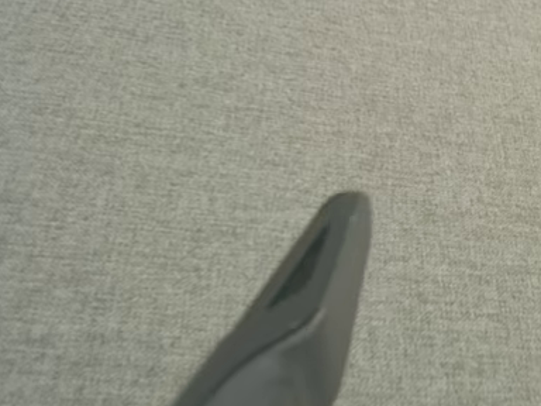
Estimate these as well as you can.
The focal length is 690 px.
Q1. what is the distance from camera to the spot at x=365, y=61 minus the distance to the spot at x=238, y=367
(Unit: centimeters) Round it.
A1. about 13 centimeters

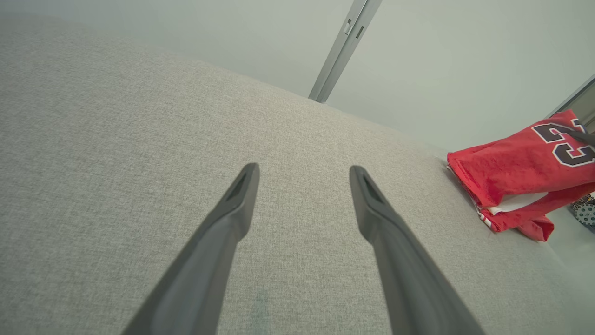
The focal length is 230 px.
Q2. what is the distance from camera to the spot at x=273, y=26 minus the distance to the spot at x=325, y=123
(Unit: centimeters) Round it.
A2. about 22 centimeters

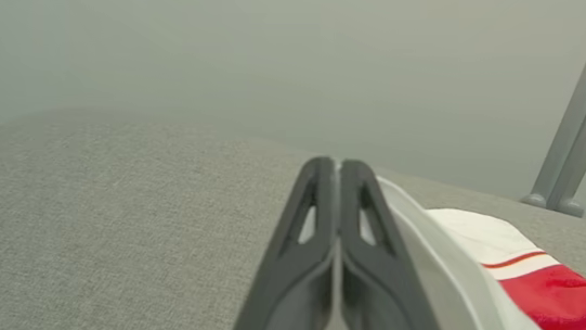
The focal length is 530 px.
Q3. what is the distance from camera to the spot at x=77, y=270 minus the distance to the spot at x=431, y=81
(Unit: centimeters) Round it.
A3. about -40 centimeters

